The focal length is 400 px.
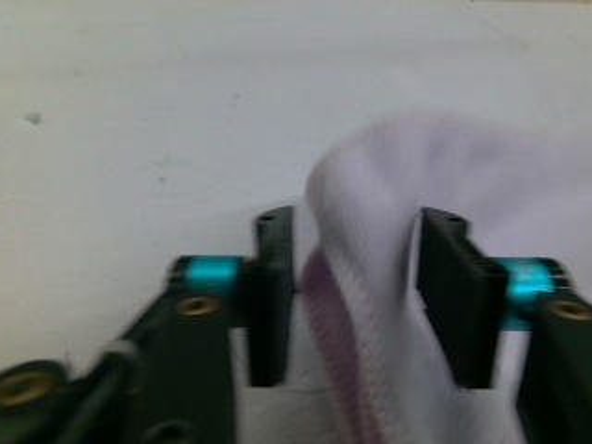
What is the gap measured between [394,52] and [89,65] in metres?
0.174

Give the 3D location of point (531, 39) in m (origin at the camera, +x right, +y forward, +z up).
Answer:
(0.189, 0.308, 0.146)

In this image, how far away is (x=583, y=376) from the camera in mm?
53

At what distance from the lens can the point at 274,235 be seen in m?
0.089

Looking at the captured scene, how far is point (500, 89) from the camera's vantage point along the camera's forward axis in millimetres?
252

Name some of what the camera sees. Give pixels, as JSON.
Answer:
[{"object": "towel", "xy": [361, 167]}]

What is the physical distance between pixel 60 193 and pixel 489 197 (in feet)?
0.586

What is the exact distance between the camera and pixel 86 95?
178 millimetres

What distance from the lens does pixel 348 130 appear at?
0.198 metres

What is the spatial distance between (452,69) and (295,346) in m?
0.219

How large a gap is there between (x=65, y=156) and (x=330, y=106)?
12.2cm

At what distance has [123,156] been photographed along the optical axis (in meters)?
0.162

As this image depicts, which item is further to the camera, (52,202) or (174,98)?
(174,98)

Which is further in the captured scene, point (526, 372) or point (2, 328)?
point (2, 328)

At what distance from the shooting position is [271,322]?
3.12 inches

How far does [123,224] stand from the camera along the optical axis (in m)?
0.145

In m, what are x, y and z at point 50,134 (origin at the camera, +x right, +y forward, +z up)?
(-0.096, 0.162, 0.035)

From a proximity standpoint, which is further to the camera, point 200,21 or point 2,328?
point 200,21
